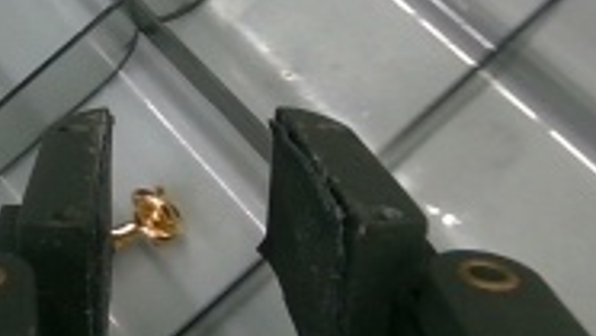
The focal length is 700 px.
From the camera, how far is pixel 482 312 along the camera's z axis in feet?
0.23

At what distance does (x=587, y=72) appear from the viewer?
161 mm

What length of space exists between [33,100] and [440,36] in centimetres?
9.4

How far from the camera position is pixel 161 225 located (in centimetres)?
14.8

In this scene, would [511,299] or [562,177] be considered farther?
[562,177]

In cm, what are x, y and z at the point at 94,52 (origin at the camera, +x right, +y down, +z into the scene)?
(-4.8, -2.7, 15.8)

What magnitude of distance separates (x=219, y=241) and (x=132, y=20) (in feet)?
0.18

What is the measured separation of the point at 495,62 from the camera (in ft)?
0.53

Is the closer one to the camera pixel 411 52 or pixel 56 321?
pixel 56 321

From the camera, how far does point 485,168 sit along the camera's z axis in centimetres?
15.6

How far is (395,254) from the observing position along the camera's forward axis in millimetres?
72

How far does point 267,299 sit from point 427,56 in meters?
0.06

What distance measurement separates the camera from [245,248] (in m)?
0.15

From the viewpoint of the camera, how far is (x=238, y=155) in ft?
0.51

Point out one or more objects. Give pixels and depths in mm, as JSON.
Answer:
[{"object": "gold cufflink", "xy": [155, 212], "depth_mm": 148}]

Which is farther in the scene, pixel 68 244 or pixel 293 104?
pixel 293 104

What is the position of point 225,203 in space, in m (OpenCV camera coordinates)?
(-0.016, 0.008, 0.154)

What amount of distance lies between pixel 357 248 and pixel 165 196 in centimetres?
8.9
